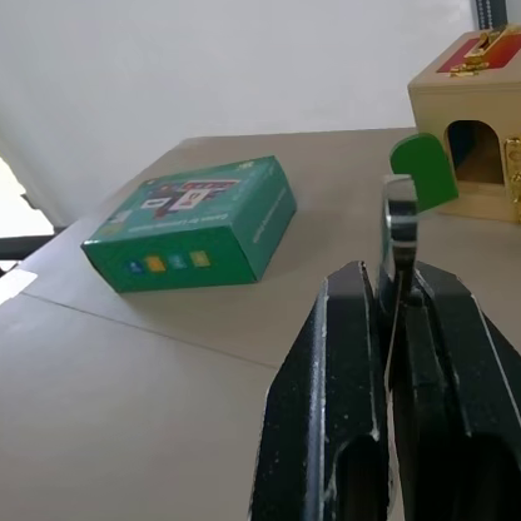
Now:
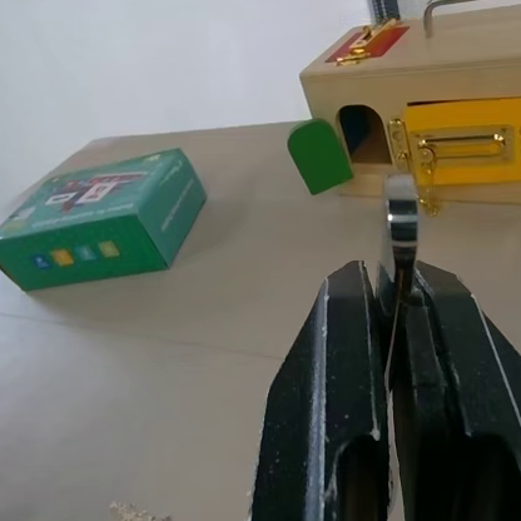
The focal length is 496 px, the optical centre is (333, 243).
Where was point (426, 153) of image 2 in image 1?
out of view
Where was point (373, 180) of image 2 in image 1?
[480, 201]
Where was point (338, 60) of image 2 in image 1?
[452, 71]
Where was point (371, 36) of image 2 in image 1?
[489, 44]
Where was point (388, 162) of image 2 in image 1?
[500, 183]
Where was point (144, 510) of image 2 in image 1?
out of view
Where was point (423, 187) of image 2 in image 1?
out of view
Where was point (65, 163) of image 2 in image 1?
[159, 163]
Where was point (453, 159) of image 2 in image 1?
out of view
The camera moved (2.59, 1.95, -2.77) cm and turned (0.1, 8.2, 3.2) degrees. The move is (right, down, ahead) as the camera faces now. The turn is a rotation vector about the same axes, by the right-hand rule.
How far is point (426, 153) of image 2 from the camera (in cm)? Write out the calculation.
In image 1: out of view, so can't triangulate
Estimated depth ~ 40.8 cm
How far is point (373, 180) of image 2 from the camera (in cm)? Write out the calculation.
In image 1: (480, 201)
Lens distortion: small
Without the rotation = (480, 201) rotated by (-0.1, -8.2, -3.2) degrees = (403, 197)
Disparity in x = 403 - 373 = 30 px
Pixels from centre = 403 - 333 = 70 px
Depth = (focal length * move right - pixels from centre * move ahead) / disparity = (496 * 2.59 - 70 * (-2.77)) / 30 = (1284.64 - (-193.9)) / 30 = 1478.54 / 30 = 49.3 cm
